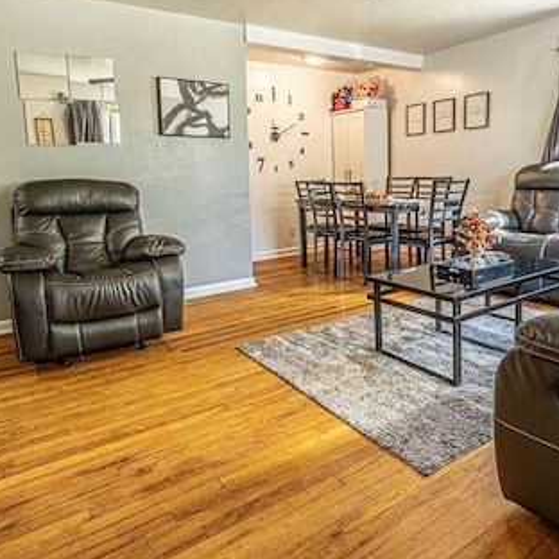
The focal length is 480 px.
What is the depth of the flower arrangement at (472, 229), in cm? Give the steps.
Endpoints: (473, 208), (473, 253)
Actual size ~ 23.0 cm
Size in pixels = 253 - 208 = 45 px
Depth = focal length * actual size / size in pixels = 480 * 23.0 / 45 = 245.3 cm
